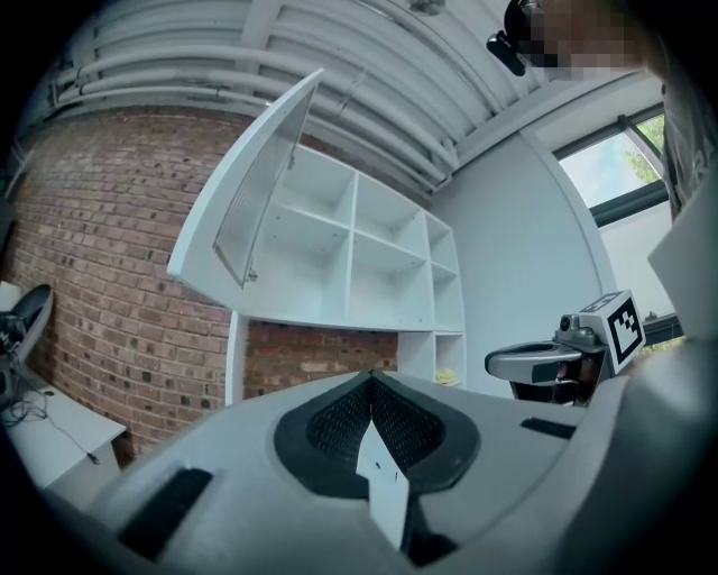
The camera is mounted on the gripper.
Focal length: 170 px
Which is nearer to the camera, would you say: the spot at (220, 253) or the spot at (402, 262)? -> spot at (220, 253)
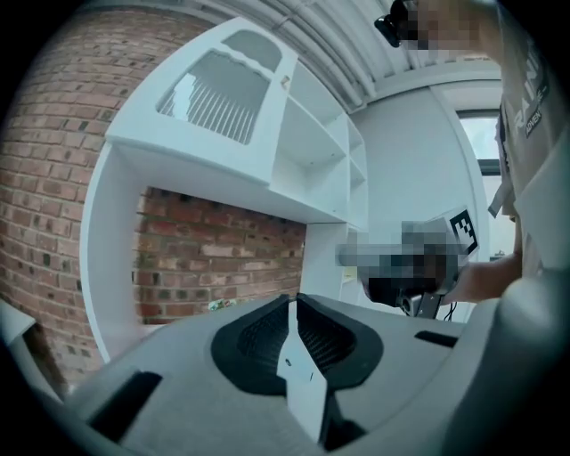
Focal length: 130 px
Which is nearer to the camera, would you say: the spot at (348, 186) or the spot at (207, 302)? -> spot at (207, 302)
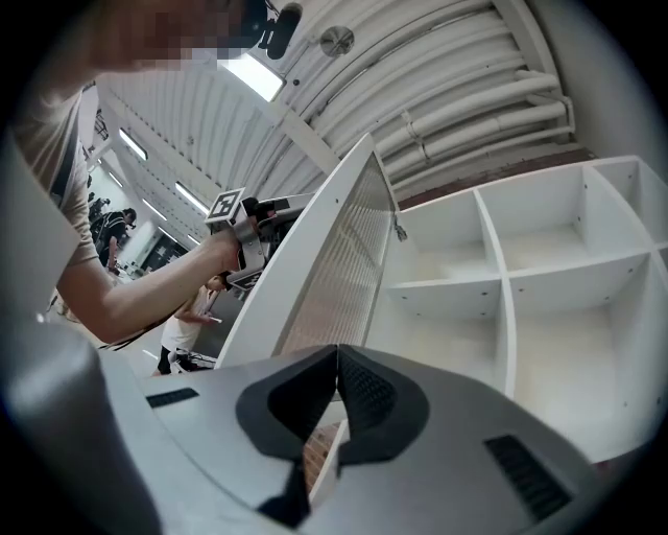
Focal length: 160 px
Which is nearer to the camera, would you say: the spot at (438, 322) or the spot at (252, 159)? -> spot at (438, 322)
